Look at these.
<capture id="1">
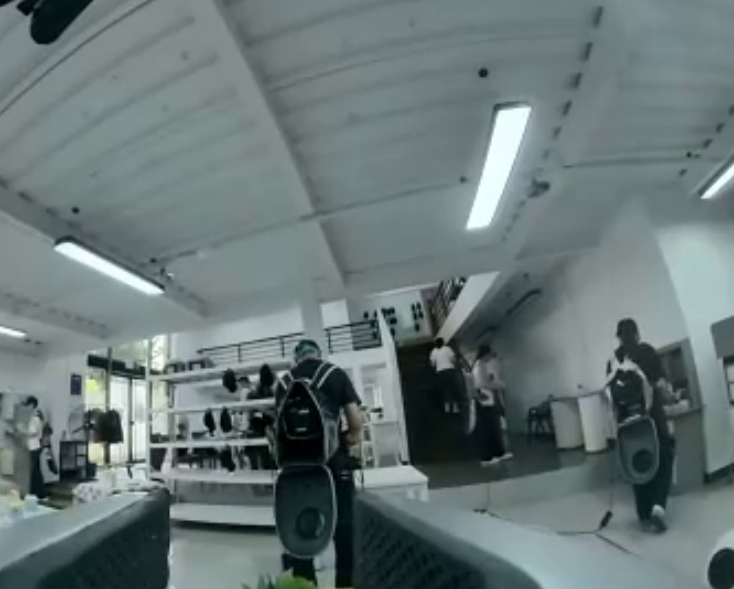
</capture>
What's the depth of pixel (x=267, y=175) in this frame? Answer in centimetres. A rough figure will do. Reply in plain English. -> The camera is 225 cm from pixel (x=267, y=175).
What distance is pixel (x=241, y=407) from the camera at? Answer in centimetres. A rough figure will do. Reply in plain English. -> I'd estimate 311 cm.
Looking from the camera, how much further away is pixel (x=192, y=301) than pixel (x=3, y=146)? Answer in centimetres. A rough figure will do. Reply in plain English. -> I'd say 258 cm.
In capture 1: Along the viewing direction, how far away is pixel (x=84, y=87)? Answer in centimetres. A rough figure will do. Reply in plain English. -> I'd estimate 118 cm.
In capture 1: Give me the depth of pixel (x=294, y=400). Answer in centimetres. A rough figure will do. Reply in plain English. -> Somewhere near 165 cm.
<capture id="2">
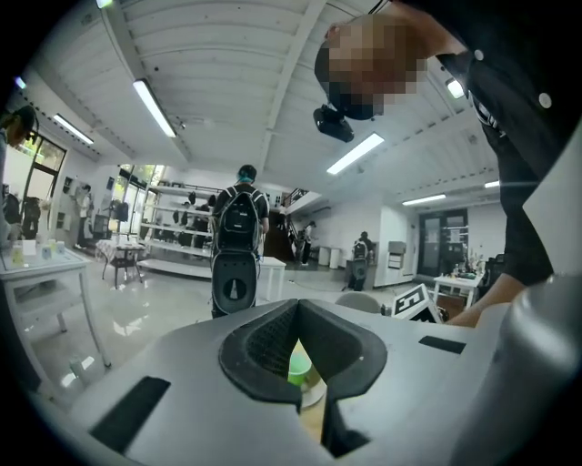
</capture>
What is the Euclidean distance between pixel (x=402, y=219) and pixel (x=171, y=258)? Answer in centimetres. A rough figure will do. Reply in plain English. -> I'd say 675 cm.
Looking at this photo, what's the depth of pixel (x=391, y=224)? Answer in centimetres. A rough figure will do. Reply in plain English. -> I'd say 354 cm.
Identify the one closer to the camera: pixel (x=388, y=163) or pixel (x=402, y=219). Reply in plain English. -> Pixel (x=388, y=163) is closer to the camera.
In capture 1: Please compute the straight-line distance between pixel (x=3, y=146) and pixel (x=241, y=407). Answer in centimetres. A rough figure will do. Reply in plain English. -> I get 302 cm.
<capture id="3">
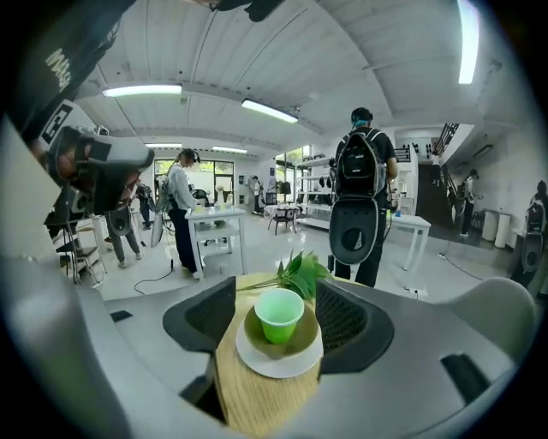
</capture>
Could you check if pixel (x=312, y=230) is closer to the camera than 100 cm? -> No
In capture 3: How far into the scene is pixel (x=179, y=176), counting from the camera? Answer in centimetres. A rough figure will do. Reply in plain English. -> It's about 111 cm away.
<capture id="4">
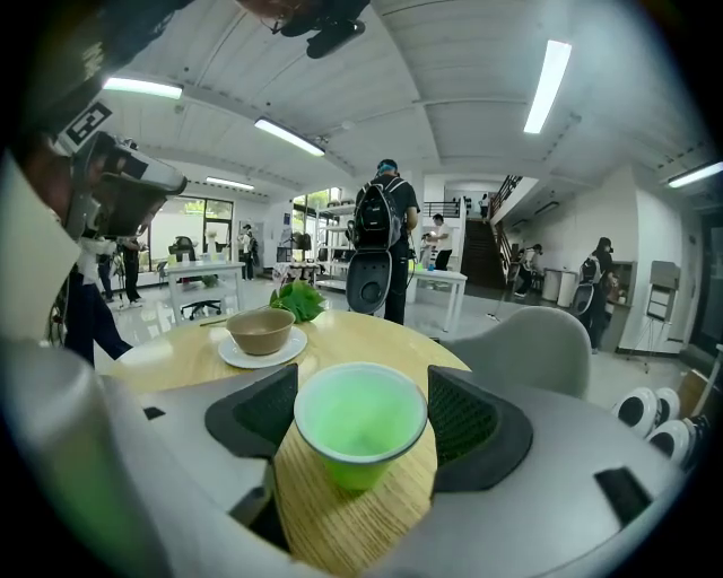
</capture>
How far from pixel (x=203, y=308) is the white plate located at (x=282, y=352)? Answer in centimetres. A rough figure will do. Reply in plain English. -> Roughly 287 cm in a straight line.
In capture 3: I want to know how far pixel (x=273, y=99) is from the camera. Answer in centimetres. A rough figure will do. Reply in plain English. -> It's 201 cm away.
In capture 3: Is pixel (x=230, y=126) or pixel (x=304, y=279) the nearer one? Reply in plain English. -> Going with pixel (x=304, y=279).
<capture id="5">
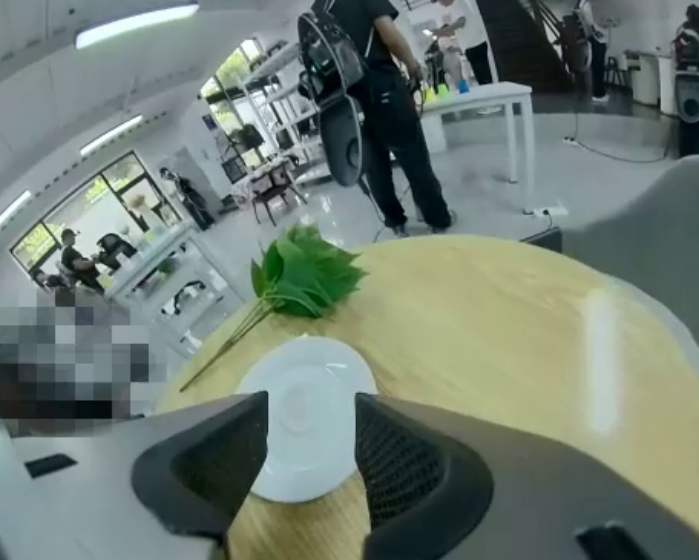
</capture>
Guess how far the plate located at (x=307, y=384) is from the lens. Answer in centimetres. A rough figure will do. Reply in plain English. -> Somewhere near 21 cm.
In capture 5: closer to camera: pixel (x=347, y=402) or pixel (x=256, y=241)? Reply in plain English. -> Pixel (x=347, y=402) is in front.
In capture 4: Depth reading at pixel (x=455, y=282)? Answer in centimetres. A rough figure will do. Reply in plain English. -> It's roughly 142 cm from the lens.
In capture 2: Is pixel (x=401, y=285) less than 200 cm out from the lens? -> No
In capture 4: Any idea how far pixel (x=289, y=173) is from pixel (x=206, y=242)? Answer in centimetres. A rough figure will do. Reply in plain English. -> approx 336 cm
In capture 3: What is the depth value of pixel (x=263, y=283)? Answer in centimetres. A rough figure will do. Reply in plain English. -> Approximately 32 cm.
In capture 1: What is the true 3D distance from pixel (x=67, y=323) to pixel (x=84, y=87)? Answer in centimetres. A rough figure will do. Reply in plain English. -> Roughly 369 cm in a straight line.
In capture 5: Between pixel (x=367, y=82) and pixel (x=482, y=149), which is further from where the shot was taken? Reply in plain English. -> Pixel (x=482, y=149) is further away.
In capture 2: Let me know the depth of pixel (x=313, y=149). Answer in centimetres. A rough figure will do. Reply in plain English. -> Depth: 240 cm.
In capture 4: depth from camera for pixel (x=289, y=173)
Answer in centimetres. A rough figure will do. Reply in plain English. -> Roughly 354 cm.
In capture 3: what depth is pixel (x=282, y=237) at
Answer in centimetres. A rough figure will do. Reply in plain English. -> The camera is 283 cm from pixel (x=282, y=237).
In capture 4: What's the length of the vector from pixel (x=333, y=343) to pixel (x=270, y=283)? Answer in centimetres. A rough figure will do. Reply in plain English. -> That's roughly 436 cm.
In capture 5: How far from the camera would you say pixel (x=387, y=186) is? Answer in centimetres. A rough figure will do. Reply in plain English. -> Looks like 129 cm.
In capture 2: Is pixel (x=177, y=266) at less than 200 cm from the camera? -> No
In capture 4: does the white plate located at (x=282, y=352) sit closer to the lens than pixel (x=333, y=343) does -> Yes
